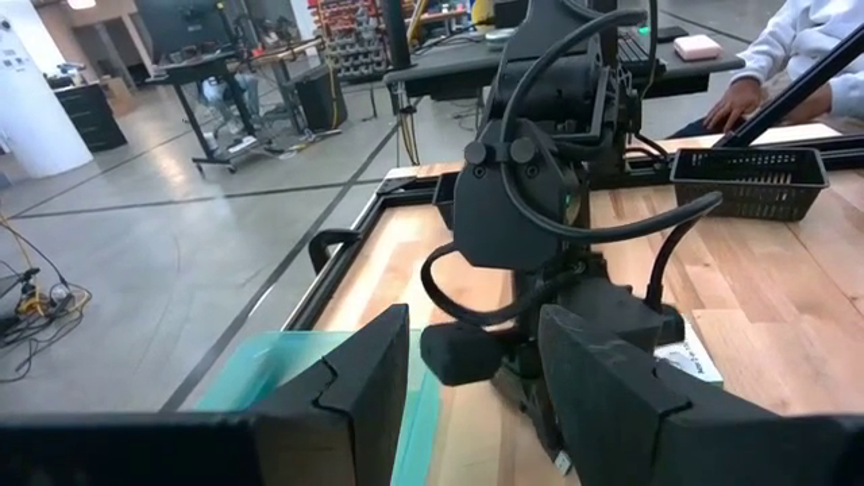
- Tell me whether the teal bin located at (274, 355) sits left of the fingers. Write 1 for yes and 0 for no.
- 1
- Along the approach vector, what's the offset from the TCP to the teal bin located at (274, 355)? Reply in plain English.
- 248 mm ahead.
- On the wrist camera, does the arm need to shift up or down to be pointed dead at the teal bin located at (274, 355)? Reply in plain English.
- Go down to aim at the teal bin located at (274, 355).
